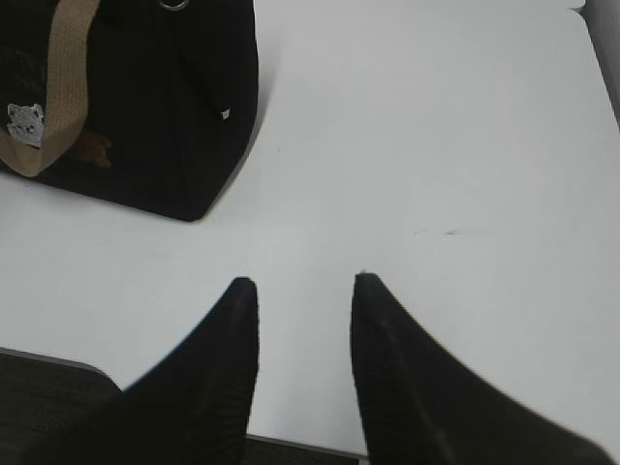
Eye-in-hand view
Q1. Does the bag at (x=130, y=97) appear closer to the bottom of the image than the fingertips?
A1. no

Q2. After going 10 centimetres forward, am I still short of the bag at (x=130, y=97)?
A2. yes

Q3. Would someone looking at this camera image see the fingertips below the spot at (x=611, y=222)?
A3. yes

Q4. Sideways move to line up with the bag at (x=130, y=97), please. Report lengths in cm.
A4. left 11.4 centimetres

